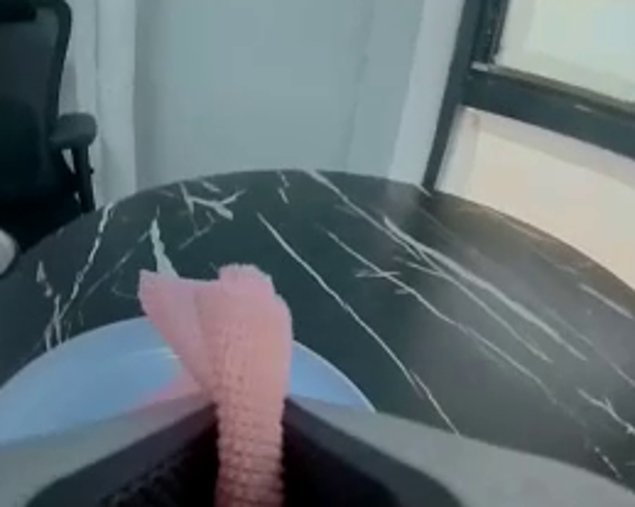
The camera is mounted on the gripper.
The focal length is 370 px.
Input: Report the depth value at the surface at [447, 265].
(A) 17.9 inches (B) 37.6 inches
Output: A
Input: From where this photo was taken, how far away is the surface at [410, 28]?
(A) 64.0 inches (B) 110.7 inches (C) 21.4 inches (D) 37.0 inches
Output: C
Input: Looking at this photo, what's the depth of the surface at [349, 211]?
(A) 11.0 inches (B) 21.2 inches
Output: B
Input: How much is the distance from the surface at [334, 42] to the surface at [447, 265]?
(A) 18.0 inches (B) 11.3 inches
Output: A
Input: Measure the straight-line distance from the surface at [349, 211] to the surface at [187, 140].
(A) 24.9 inches (B) 54.5 inches
Output: A
Input: Give me the range from the camera to the surface at [187, 140].
(A) 22.9 inches (B) 8.5 inches (C) 14.0 inches (D) 37.4 inches
Output: D
Input: If you measured from the camera, would the surface at [334, 395] or the surface at [187, 33] be closer?
(A) the surface at [187, 33] (B) the surface at [334, 395]
Output: B
